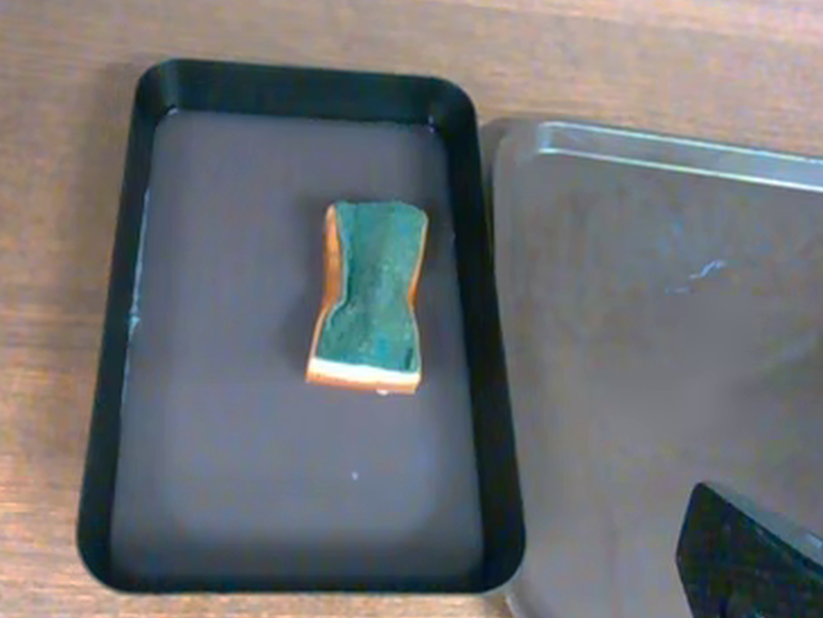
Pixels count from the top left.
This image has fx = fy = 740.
What width must the gripper clear to close on the sponge?
=> about 0.046 m
Please tell me how long the sponge is.
=> about 0.100 m
